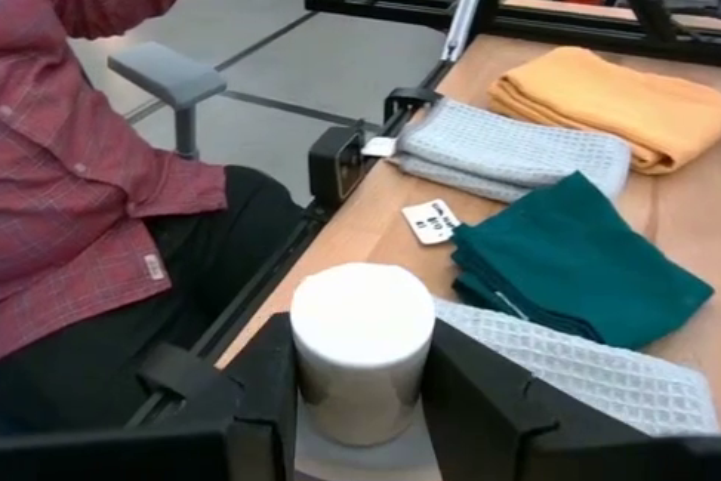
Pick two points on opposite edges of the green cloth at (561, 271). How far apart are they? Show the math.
Actual size ~ 12.0 cm
Opposite edges: (496, 215), (645, 344)
Size in the image = sqrt((645 - 496)**2 + (344 - 215)**2) = 197 px
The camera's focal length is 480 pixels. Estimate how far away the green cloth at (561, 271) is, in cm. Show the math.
Depth = focal length * actual size / size in the image = 480 * 12.0 / 197 = 29.2 cm
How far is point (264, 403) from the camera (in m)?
0.065
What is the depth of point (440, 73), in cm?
58.5
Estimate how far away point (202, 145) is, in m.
2.091
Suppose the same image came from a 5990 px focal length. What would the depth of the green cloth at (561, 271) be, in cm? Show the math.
Depth = focal length * actual size / size in the image = 5990 * 12.0 / 197 = 364.9 cm
